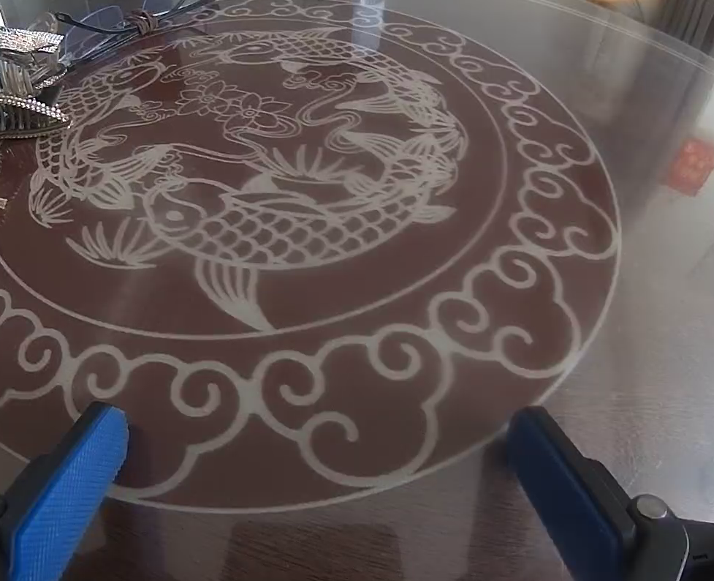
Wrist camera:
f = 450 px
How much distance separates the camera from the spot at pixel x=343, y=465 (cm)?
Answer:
11 cm.
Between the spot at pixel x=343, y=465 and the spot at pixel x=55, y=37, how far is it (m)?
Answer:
0.25 m.
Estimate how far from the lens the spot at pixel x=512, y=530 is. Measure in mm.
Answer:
103 mm.
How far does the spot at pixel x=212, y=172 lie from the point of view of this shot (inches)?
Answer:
7 in.
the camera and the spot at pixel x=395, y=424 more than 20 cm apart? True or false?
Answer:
False.
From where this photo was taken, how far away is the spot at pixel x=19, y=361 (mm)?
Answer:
115 mm.
